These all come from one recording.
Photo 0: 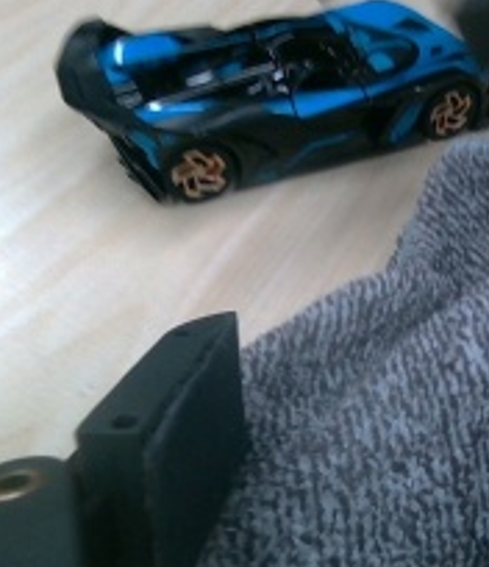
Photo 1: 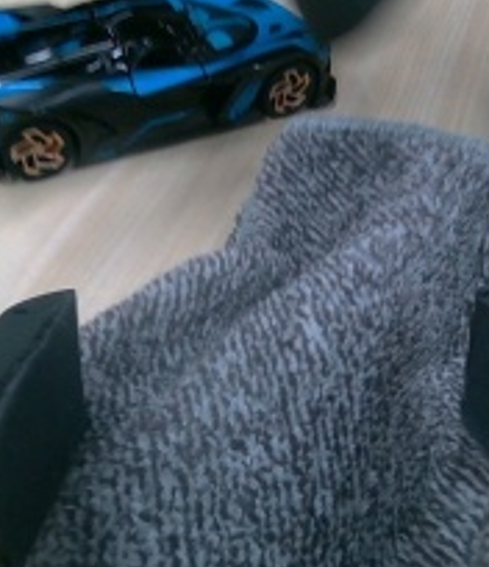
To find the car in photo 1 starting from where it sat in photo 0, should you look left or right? left
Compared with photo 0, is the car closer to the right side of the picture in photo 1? no
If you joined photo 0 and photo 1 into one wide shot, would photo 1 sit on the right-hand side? yes
